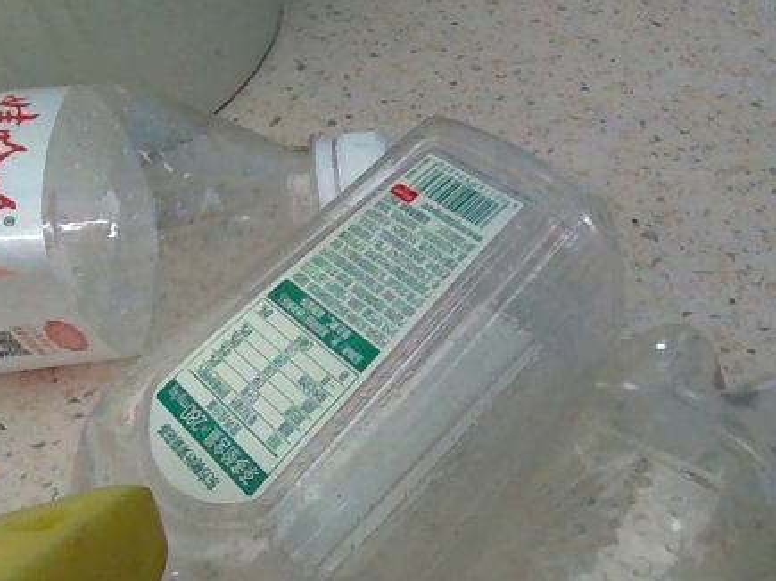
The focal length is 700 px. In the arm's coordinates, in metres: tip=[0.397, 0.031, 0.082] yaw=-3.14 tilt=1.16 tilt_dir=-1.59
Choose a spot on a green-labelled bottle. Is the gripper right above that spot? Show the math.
Green-labelled bottle: at (439, 398)
Spot straight below the gripper: (501, 562)
Error right in the image ≈ -0.011 m
Error up in the image ≈ 0.025 m
Image right, in the arm's axes = (cos(yaw), sin(yaw)) = (cos(-3.14), sin(-3.14)) = (-1.000, -0.002)
Image up, in the arm's axes = (-sin(yaw), cos(yaw)) = (0.002, -1.000)
Move = error right × image right + error up × image up = -0.011 × (-1.000, -0.002) + 0.025 × (0.002, -1.000) = (0.011, -0.025) m
Goal = tip + move = (0.397, 0.031) + (0.011, -0.025) = (0.408, 0.006) m
Distance to move = √(0.011² + (-0.025)²) = 0.027 m
Lined up (within 0.02 m)? 0.027 ≥ 0.02, so no
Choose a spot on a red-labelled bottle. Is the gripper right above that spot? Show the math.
Red-labelled bottle: at (11, 237)
Spot straight below the gripper: (501, 562)
Error right in the image ≈ -0.101 m
Error up in the image ≈ 0.062 m
Image right, in the arm's axes = (cos(yaw), sin(yaw)) = (cos(-3.14), sin(-3.14)) = (-1.000, -0.002)
Image up, in the arm's axes = (-sin(yaw), cos(yaw)) = (0.002, -1.000)
Move = error right × image right + error up × image up = -0.101 × (-1.000, -0.002) + 0.062 × (0.002, -1.000) = (0.101, -0.062) m
Goal = tip + move = (0.397, 0.031) + (0.101, -0.062) = (0.498, -0.031) m
Distance to move = √(0.101² + (-0.062)²) = 0.119 m
Lined up (within 0.02 m)? 0.119 ≥ 0.02, so no
